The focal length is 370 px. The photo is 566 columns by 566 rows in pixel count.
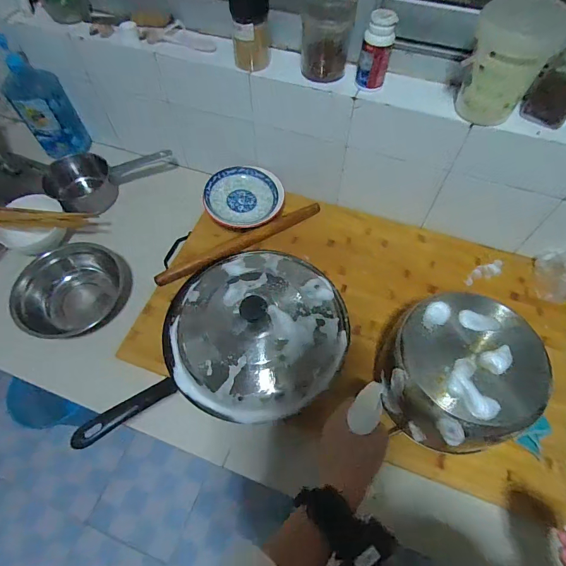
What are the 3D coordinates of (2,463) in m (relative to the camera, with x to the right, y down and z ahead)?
(-0.934, 0.602, 1.220)

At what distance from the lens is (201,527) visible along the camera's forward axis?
1165 millimetres

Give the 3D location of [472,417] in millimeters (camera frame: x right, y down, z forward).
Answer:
(251, 178, 481)

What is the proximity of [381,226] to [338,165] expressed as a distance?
16.2 cm

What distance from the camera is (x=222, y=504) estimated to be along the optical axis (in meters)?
1.19

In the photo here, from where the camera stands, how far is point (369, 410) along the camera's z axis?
0.43m

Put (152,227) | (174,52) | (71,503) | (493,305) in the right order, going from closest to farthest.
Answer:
1. (493,305)
2. (174,52)
3. (152,227)
4. (71,503)

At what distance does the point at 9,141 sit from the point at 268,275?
100.5cm

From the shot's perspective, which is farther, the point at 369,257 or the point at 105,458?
the point at 105,458

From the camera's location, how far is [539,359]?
51.7 cm

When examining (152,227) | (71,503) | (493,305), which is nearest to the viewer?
(493,305)

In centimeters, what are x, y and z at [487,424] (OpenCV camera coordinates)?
(26.7, 18.4, 47.3)

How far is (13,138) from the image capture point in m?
1.10

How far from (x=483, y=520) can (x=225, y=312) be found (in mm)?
509

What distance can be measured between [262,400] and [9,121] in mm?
1137

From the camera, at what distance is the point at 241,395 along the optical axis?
0.54 meters

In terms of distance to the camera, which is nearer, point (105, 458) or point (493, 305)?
point (493, 305)

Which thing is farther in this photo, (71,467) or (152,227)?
(71,467)

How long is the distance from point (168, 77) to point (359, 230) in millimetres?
510

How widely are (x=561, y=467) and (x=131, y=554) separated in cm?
121.5

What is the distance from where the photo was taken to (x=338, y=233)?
2.628 ft

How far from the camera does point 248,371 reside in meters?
0.54

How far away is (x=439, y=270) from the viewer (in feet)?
2.56
